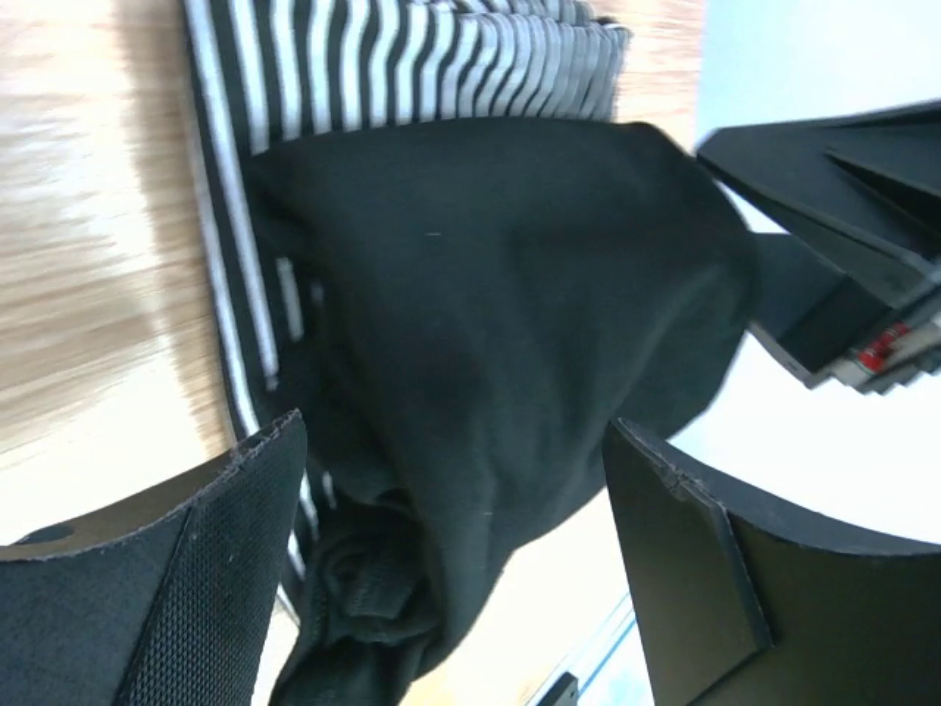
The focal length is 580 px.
Q1. how far forward must the claw go to be level with the black cloth at pixel (534, 280)
(1) 2.2 inches
(2) 4.4 inches
A1. 1

Q2. Give me the side offset to the black cloth at pixel (534, 280), measured from the fingertips.
(1) left: 0.9 inches
(2) right: 0.9 inches
A2. 2

Q3. How far should you strafe to line up with the striped cloth at pixel (285, 69)?
(1) right: 1.8 inches
(2) left: 1.8 inches
A3. 2

Q4. How much reach is still needed along the approach axis to get level with the striped cloth at pixel (285, 69)?
(1) 3.1 inches
(2) 1.6 inches
A4. 1

